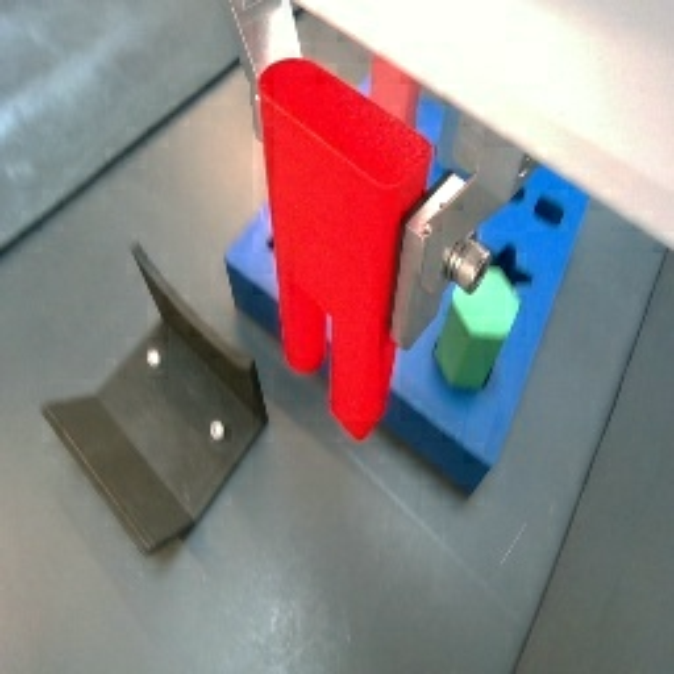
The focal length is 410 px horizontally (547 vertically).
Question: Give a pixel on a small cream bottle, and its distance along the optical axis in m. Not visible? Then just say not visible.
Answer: not visible

